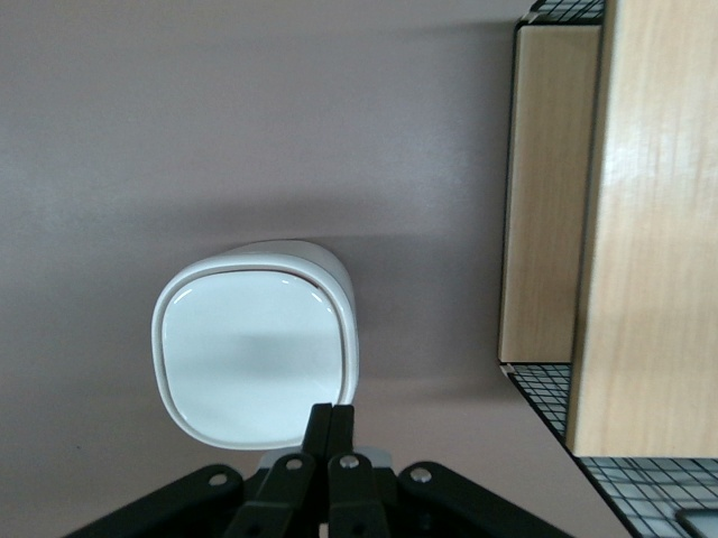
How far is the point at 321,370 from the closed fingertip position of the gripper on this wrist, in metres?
0.124

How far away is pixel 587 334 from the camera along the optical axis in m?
0.246

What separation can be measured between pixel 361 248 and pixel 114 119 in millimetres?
246

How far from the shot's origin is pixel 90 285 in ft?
1.332

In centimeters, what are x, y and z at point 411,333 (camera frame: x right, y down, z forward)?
(4.5, 6.1, 41.2)

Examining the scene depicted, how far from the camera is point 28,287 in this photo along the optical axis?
0.407 m

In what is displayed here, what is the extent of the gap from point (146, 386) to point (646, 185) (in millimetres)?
445

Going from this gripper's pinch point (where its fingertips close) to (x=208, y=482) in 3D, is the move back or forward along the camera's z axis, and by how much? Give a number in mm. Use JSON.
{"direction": "back", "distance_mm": 55}

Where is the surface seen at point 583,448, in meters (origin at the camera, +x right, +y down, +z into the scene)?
(0.132, 0.108, 0.258)

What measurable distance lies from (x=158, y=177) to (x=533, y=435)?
436 millimetres

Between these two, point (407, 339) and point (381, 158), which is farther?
point (407, 339)

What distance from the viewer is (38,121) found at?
379 millimetres

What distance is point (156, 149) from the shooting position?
383 millimetres

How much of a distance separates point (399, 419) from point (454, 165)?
250mm

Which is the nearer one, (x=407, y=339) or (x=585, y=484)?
(x=407, y=339)

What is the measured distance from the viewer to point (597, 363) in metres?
0.248

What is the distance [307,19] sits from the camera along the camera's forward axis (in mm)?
363

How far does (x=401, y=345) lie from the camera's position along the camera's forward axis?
1.359ft

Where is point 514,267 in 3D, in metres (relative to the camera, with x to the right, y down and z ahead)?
(0.134, -0.002, 0.383)

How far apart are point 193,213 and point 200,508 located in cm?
33.8

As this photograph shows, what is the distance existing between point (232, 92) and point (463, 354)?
1.046 ft

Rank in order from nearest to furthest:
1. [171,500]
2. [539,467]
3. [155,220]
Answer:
[171,500]
[155,220]
[539,467]

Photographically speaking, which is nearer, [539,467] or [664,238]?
[664,238]

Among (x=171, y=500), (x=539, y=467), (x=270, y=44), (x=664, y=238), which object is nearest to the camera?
(x=171, y=500)

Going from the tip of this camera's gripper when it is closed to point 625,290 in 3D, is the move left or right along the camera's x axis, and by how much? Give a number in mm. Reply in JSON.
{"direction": "right", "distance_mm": 156}

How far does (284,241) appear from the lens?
1.212 ft

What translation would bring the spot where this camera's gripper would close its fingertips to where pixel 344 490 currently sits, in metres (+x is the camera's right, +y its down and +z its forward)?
(0.005, -0.004, -0.059)
